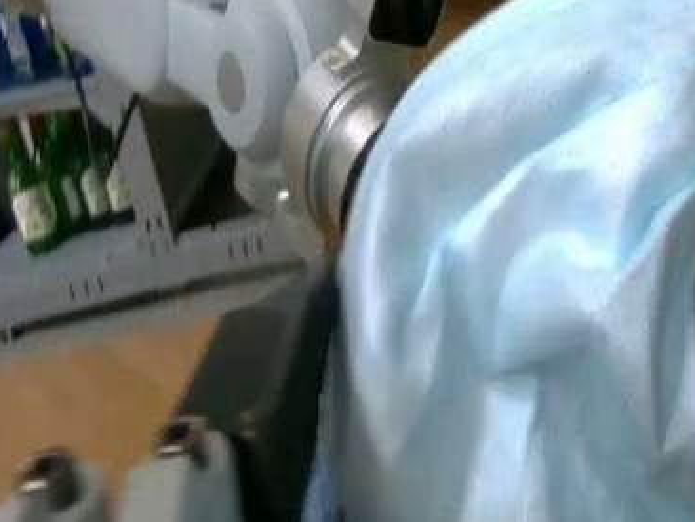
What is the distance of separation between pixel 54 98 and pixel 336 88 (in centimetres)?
119.2

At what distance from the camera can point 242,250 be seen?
4.517 feet

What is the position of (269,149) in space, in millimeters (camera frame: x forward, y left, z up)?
(356, 42, 47)

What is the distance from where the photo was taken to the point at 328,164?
12.63 inches

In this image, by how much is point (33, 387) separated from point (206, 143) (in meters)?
0.59

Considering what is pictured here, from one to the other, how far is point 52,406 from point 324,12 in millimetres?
1073

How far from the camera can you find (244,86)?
353 mm

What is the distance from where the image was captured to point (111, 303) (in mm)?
1455

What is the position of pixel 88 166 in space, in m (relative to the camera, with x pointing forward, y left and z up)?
(1.553, 0.601, 0.165)

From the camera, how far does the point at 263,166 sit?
1.211 feet

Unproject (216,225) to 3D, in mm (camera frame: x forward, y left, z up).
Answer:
(1406, 280, 57)

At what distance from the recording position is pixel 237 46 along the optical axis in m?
0.35

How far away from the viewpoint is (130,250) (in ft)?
4.68

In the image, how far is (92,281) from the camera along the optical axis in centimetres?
144.1

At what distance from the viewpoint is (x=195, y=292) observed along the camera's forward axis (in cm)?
142.1

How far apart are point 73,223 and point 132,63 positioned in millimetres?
1240
